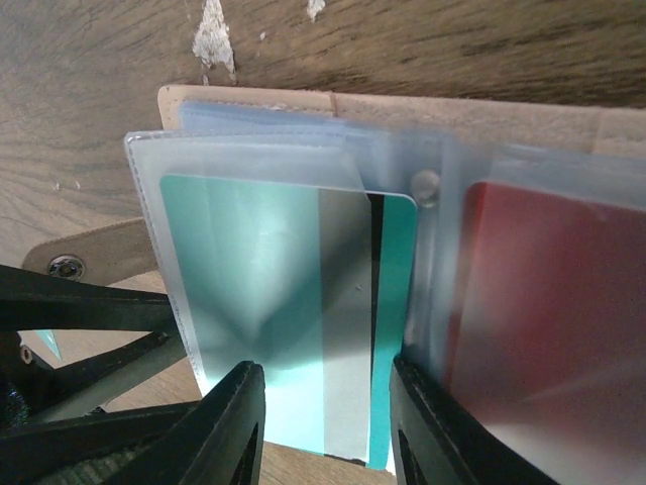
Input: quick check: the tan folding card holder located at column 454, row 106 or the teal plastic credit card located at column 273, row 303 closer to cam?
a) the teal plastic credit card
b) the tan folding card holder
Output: b
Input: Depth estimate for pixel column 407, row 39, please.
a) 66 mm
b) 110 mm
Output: a
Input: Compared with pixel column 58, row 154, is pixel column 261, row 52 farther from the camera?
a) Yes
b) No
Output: b
